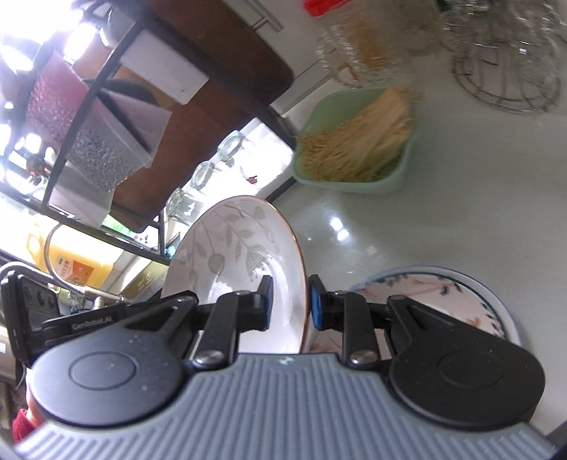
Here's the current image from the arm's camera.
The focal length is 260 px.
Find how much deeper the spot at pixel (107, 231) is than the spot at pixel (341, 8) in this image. approximately 10.3 centimeters
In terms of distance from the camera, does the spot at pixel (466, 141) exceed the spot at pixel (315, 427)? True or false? true
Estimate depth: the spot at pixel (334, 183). approximately 25.5 centimeters
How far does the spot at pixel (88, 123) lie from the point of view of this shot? approximately 21.6 centimeters
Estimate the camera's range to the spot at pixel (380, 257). approximately 26.1 centimeters
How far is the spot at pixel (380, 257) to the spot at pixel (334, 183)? approximately 9.3 centimeters
